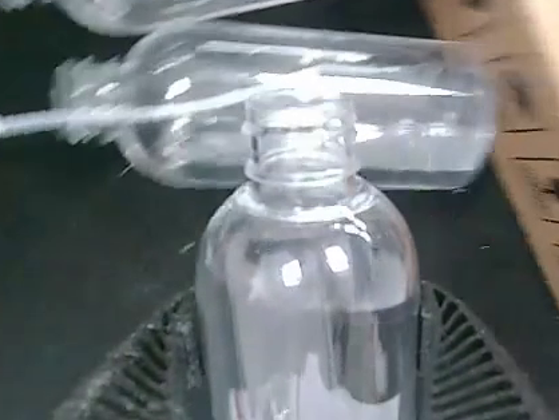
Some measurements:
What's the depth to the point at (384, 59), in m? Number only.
0.178
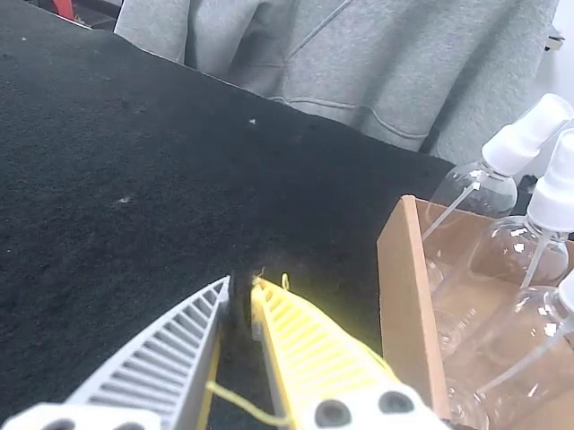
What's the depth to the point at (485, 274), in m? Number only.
0.256
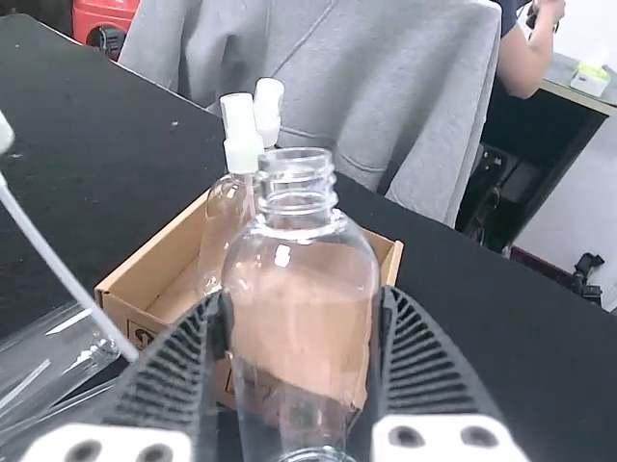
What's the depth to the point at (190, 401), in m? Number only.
0.090
